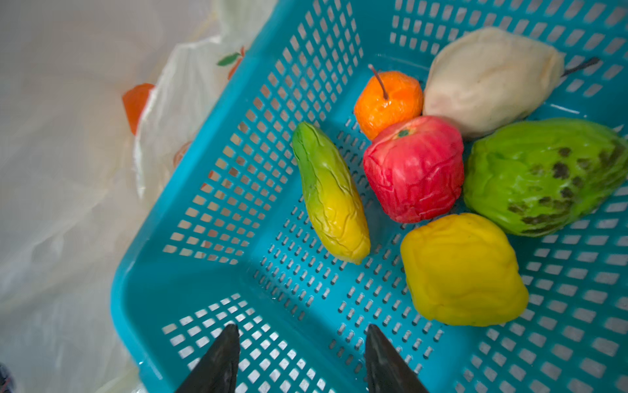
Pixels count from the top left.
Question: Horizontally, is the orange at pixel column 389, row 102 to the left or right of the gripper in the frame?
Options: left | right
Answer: right

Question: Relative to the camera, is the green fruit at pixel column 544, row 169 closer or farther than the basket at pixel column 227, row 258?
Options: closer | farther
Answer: closer

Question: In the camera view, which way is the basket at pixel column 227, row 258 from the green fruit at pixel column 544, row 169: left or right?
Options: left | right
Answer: left

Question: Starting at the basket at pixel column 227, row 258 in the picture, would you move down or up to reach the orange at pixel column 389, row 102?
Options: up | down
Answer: up

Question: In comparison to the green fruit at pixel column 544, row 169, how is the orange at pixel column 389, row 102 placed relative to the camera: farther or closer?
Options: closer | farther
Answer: farther

